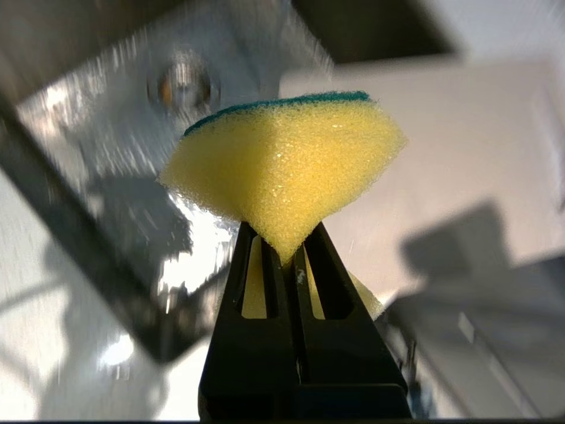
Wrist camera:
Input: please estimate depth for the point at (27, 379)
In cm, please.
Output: 33.4 centimetres or so.
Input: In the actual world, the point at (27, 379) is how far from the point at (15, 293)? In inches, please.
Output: Somewhere around 3.2 inches.
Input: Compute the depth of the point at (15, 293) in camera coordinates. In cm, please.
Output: Around 33.8 centimetres.
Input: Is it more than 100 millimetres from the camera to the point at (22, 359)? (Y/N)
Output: Y
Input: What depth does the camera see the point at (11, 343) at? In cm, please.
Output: Estimated at 33.5 centimetres.
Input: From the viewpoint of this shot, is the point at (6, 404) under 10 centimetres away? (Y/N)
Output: N
